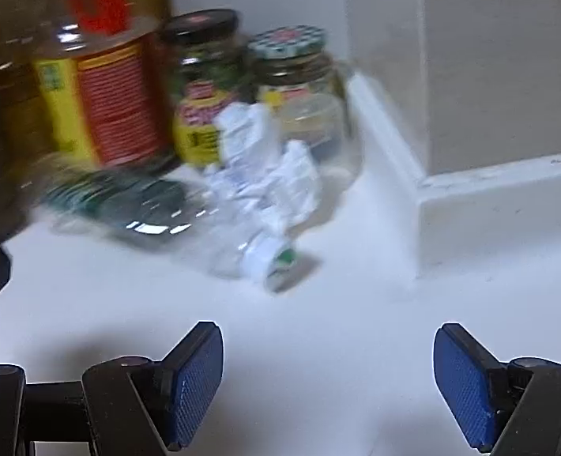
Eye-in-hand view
> Which has the lower depth value, pixel (270, 249) or pixel (145, 416)? Answer in a sentence.
Pixel (145, 416) is closer.
> closest to cam between pixel (130, 203) and pixel (263, 393)? Tell me briefly.
Pixel (263, 393).
> distance from camera to pixel (537, 424)? Tell me briefly.
Depth: 7.3 cm.
> Depth estimate for pixel (107, 288), please. Tell me briefly.
37.1 cm from the camera.
